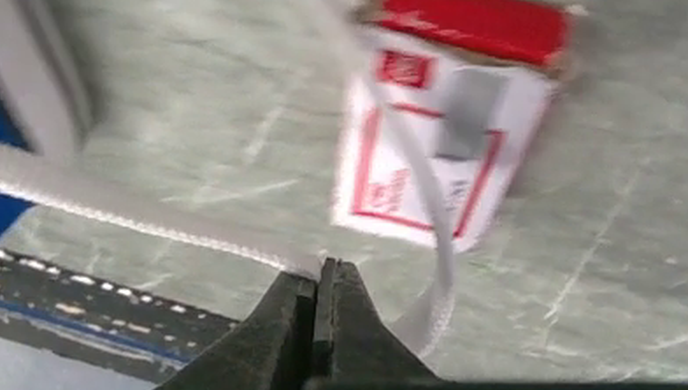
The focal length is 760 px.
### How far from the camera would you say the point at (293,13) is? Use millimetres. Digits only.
158

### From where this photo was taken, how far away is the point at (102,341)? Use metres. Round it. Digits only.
0.38

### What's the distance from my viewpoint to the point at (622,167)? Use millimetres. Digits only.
171

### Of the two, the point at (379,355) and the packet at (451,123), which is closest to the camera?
point at (379,355)

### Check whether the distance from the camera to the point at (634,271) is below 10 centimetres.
no

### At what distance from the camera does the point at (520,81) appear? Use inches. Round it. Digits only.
5

